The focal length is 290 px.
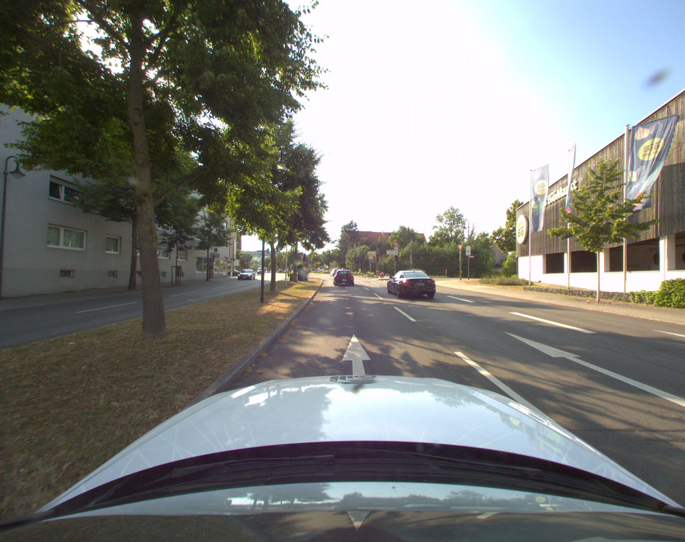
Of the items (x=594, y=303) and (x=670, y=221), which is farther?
(x=670, y=221)

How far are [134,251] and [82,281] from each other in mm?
3352

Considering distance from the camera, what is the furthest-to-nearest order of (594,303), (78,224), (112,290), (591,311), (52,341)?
(112,290), (78,224), (594,303), (591,311), (52,341)

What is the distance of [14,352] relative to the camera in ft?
16.8

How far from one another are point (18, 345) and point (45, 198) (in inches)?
596

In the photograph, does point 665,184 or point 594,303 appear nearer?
point 594,303

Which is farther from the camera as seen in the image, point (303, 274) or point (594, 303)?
point (303, 274)

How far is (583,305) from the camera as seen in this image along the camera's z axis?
10.9m

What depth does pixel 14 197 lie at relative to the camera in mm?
14846

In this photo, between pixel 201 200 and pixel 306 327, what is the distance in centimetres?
473

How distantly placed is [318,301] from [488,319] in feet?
24.4

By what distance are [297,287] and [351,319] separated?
14.1 meters

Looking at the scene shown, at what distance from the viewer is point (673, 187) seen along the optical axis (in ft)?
39.3

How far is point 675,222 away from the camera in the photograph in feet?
39.2

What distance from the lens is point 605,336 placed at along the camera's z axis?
6184 mm

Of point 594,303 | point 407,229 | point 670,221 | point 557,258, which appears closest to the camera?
point 594,303

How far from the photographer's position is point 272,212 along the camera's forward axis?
29.5 ft

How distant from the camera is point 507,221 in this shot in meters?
36.2

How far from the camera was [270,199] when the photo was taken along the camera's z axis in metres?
8.64

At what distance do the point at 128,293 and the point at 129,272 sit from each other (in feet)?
16.7

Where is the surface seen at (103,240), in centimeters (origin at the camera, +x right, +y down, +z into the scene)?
(-1686, -215, 2073)

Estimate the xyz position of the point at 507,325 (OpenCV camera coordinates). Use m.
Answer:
(4.35, 1.40, 7.42)

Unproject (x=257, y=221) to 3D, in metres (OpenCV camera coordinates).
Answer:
(-2.47, -1.43, 8.41)
